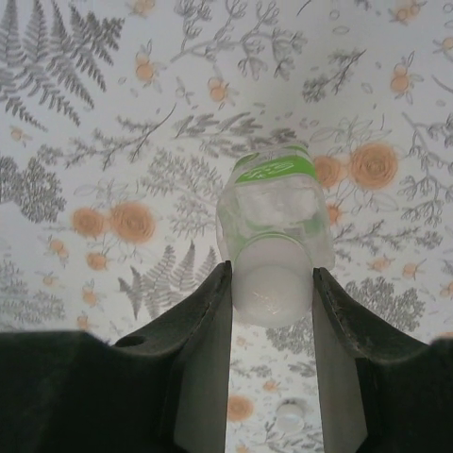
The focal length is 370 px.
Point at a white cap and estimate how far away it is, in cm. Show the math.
Pixel: (272, 282)
Edges: (272, 236), (272, 327)
Size in the image = 327 - 236 = 91 px
Actual size ≈ 3.4 cm
Depth = focal length * actual size / size in the image = 370 * 3.4 / 91 = 13.8 cm
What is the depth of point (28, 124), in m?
0.303
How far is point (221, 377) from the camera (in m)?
0.109
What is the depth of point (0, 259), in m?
0.354
